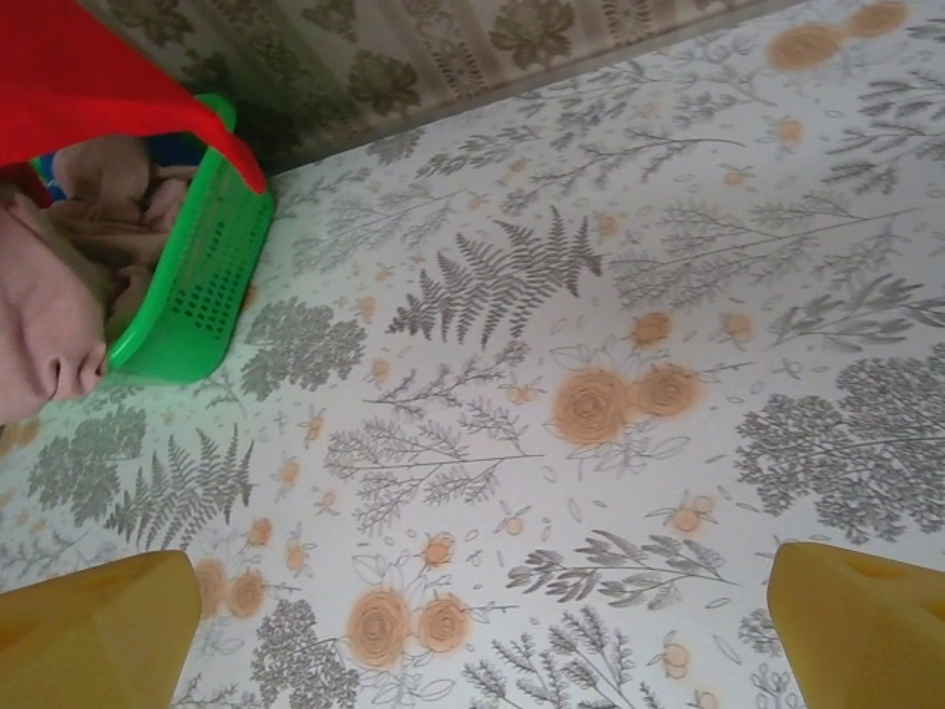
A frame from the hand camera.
Question: What distance lies between the basket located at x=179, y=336 and the tips of the gripper in centimetres? Answer in a sentence.
Answer: The Euclidean distance from the gripper fingertips to the basket is 40.6 centimeters.

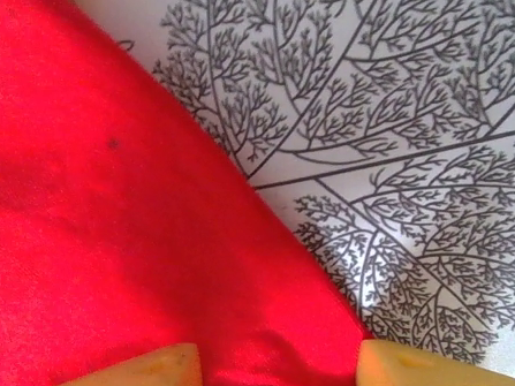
Question: What distance lies between the red cloth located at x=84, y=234 and the tips of the gripper in centimetres? Answer in a sentence.
Answer: The Euclidean distance from the gripper fingertips to the red cloth is 4.8 centimeters.

